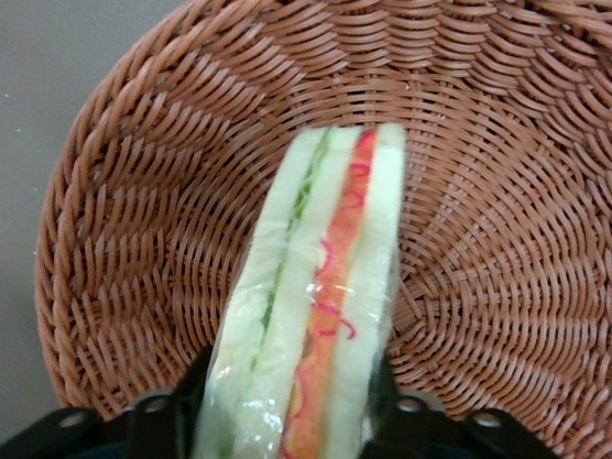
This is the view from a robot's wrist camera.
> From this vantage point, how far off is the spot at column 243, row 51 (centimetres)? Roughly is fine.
It's 17 centimetres away.
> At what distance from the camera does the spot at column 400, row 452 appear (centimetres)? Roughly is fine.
Estimated at 9 centimetres.
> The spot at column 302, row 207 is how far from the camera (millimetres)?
It's roughly 155 millimetres from the lens.
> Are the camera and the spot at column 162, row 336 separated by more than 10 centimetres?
yes
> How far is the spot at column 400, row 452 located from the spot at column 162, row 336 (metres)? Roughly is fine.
They're about 0.17 metres apart.
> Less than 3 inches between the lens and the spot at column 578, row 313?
no
